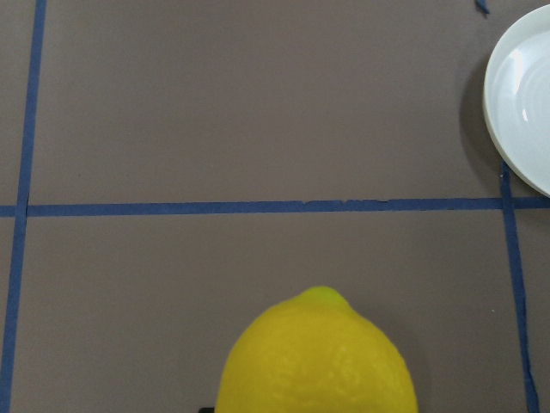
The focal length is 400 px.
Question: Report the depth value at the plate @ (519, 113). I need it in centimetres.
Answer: I'd say 33.9 centimetres.

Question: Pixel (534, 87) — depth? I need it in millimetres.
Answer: Looks like 344 millimetres.

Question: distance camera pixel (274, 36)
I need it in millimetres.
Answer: 362 millimetres.

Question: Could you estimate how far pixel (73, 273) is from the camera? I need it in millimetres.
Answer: Pixel (73, 273) sits about 330 millimetres away.

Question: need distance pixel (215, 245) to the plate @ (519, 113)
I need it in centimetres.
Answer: Approximately 28.2 centimetres.

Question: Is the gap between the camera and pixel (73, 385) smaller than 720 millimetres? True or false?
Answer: True.

